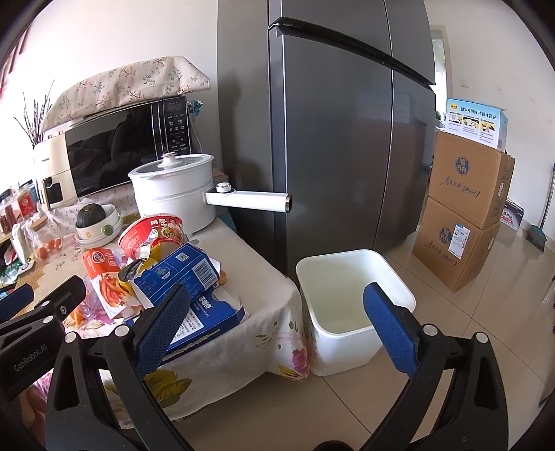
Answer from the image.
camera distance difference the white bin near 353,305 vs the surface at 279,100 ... 163 millimeters
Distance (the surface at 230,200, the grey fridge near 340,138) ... 318 millimeters
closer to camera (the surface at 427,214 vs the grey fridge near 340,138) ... the grey fridge near 340,138
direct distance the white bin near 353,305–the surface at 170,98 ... 852 millimeters
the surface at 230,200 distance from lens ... 481 millimeters
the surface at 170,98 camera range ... 521 millimeters
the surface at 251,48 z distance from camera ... 445 millimeters
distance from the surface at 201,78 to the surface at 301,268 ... 604 millimeters
